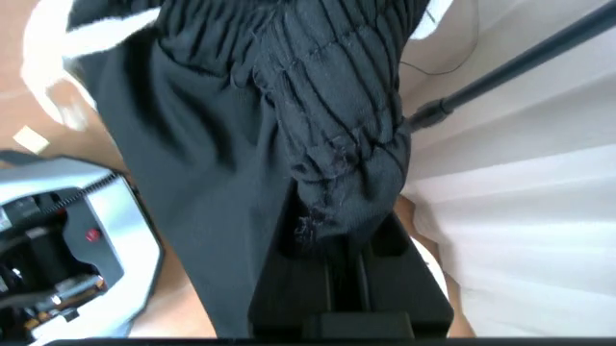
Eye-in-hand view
(1) the spot at (497, 46) vs the spot at (37, 135), which is further away
Return JSON.
Solution: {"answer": "spot at (37, 135)"}
(2) closest to cam between the spot at (181, 290) and the spot at (37, 189)? Return JSON.
Solution: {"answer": "spot at (37, 189)"}
(3) What depth does the camera see the spot at (501, 201) at in inches? Return JSON.
Solution: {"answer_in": 35.2}
(4) How far off is the spot at (409, 53) from whoever took this picture in inches? Return JSON.
Solution: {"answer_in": 36.6}
(5) Find the distance between the spot at (579, 282) and the camera. (Unit: inches) Return JSON.
Solution: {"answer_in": 30.8}
(6) If you measured straight from the spot at (579, 282) to the spot at (181, 290) with a ruler, what would you get in inches? Return JSON.
Solution: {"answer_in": 44.7}
